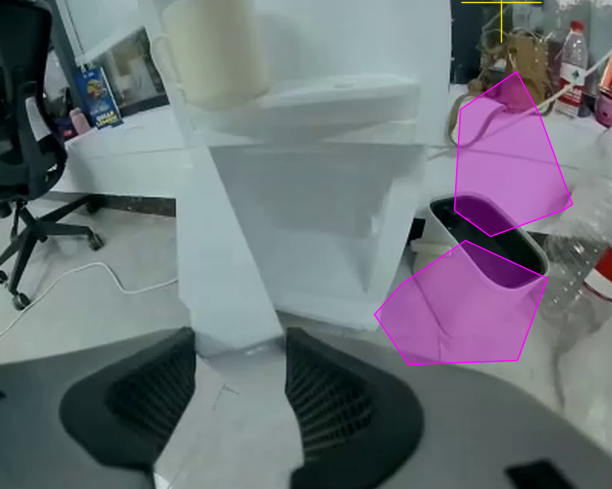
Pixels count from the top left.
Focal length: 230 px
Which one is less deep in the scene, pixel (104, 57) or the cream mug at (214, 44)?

cream mug at (214, 44)

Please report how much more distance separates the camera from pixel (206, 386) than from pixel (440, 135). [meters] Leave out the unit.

0.204

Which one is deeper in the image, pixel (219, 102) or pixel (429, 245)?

pixel (429, 245)

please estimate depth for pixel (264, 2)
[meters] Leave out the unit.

0.152

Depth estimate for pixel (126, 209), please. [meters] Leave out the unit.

0.844

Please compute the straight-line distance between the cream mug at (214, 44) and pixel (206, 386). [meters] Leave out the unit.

0.541

